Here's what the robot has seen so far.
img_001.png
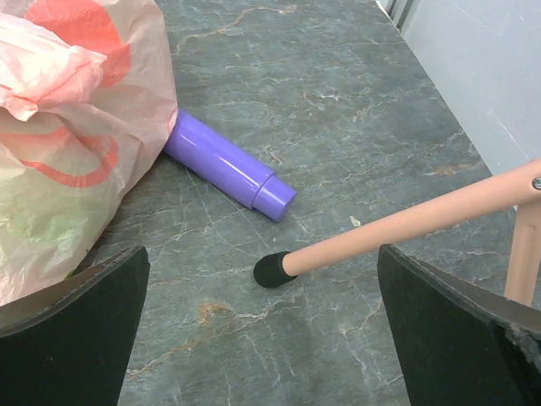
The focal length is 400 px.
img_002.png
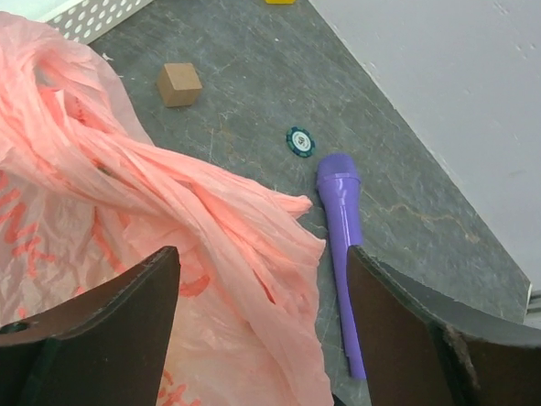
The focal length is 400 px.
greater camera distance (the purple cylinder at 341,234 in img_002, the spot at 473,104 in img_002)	The spot at 473,104 in img_002.
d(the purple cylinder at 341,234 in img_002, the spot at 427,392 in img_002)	0.34 metres.
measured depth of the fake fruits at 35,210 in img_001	0.18 metres.
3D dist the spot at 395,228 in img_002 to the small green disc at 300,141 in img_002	0.17 metres.
